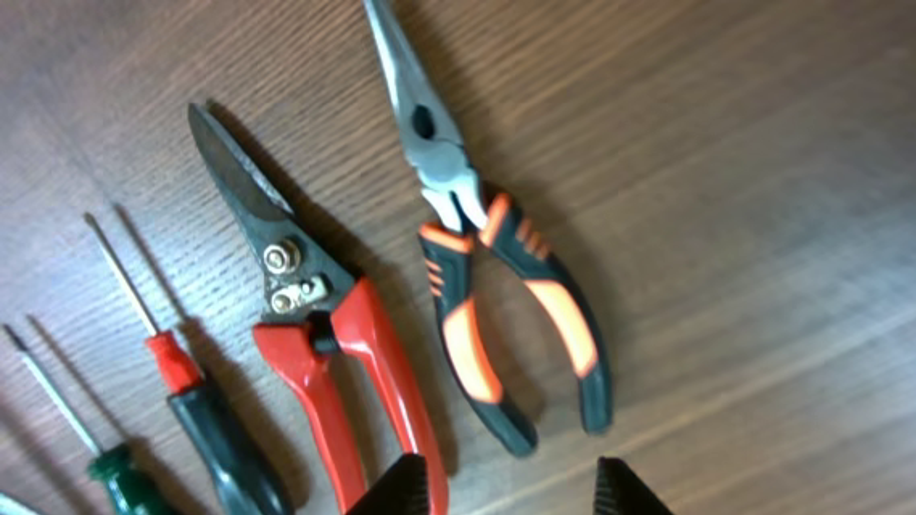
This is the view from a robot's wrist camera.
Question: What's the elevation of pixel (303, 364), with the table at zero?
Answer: About 1.6 centimeters

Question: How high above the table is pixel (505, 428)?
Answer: About 1.6 centimeters

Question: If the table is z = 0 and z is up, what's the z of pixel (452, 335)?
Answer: About 1.7 centimeters

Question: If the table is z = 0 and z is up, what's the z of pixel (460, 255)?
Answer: About 1.6 centimeters

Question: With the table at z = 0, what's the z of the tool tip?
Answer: About 10.0 centimeters

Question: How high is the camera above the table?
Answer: About 18.1 centimeters

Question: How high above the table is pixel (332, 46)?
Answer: About 0.0 centimeters

